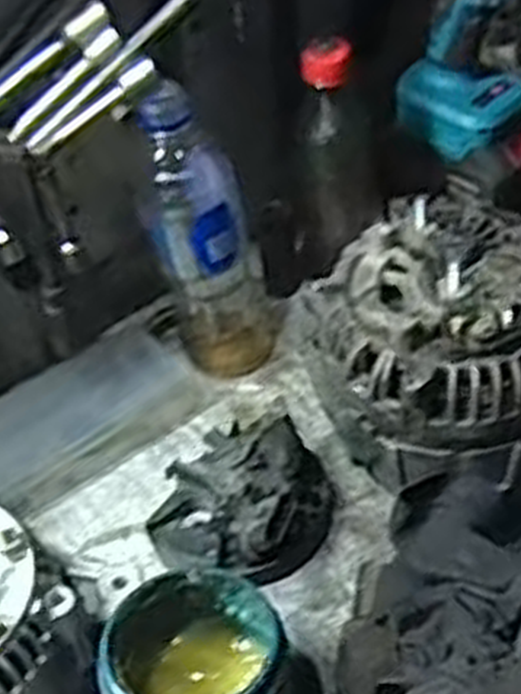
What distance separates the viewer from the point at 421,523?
583 mm

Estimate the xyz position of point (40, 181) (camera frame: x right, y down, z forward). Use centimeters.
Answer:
(-11.7, -8.7, 60.3)

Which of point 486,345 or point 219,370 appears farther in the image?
point 219,370

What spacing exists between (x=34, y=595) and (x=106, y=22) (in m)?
0.305

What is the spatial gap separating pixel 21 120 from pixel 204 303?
0.185 meters

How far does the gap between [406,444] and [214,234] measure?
0.613ft

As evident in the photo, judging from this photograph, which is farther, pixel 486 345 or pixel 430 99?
pixel 430 99

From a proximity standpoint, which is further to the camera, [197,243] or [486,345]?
[197,243]

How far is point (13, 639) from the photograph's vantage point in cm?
48.4

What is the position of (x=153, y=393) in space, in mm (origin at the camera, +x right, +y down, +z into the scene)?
(-73, 34, 741)

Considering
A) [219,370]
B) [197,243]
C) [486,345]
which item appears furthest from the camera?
[219,370]

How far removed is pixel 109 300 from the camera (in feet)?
2.722

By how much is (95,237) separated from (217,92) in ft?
0.427

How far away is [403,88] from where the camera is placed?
0.801 meters

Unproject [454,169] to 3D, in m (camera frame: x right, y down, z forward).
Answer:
(0.146, -0.131, 0.795)

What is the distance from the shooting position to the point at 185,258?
692 mm

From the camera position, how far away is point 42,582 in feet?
1.666

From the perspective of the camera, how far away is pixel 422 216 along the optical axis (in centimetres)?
58.7

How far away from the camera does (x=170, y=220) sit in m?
0.673

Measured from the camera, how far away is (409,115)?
80.0 centimetres

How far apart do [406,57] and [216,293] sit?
25.7 centimetres

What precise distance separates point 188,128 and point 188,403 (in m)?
0.194

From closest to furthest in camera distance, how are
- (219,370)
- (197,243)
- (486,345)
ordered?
1. (486,345)
2. (197,243)
3. (219,370)
